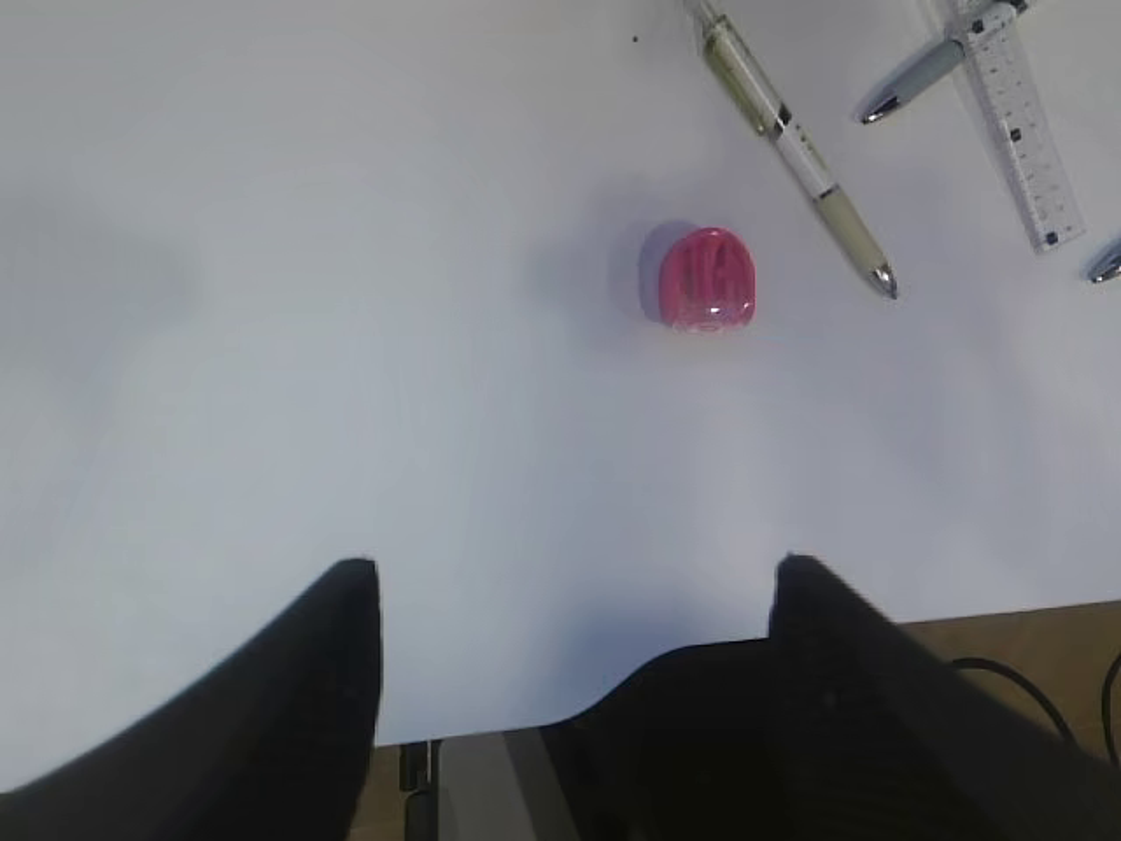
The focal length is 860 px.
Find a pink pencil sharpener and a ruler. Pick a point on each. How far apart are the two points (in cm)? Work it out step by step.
Pink pencil sharpener: pixel (706, 281), depth ≈ 34.4 cm
Ruler: pixel (983, 51), depth ≈ 38.1 cm
Difference in the image plane ≈ 16.4 cm
Depth difference = 38.1 - 34.4 = 3.7 cm
Straight-line distance = sqrt(difference in the image plane^2 + depth difference^2) = sqrt(16.4^2 + 3.7^2) = 16.8 cm
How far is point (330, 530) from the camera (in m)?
0.327
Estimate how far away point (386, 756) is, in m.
1.037
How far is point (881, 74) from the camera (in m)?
0.379
